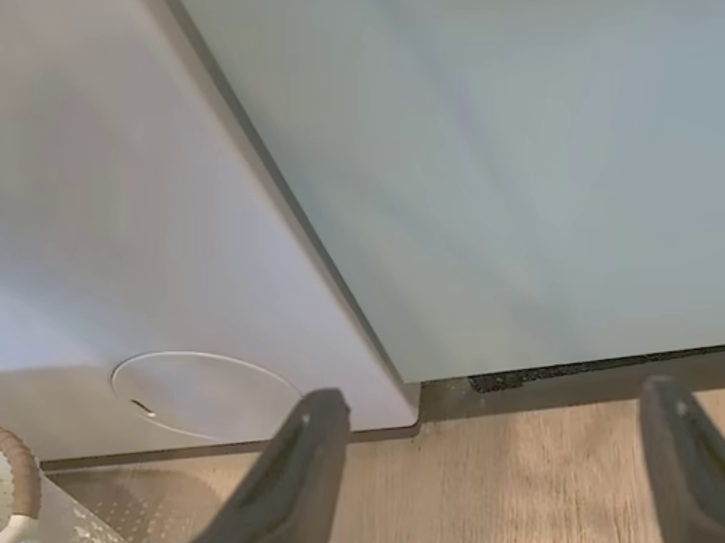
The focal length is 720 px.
Estimate the distance from the camera to the spot at pixel (317,430). -> About 92mm
How far from the camera would you say the spot at pixel (89,359) is? -> About 414mm
the depth at the spot at pixel (696,465)? -> About 79mm
closer to camera: the spot at pixel (224,166) or the spot at pixel (414,485)? -> The spot at pixel (224,166)
Guess how far the spot at pixel (458,158) is from the lens. -> About 267mm
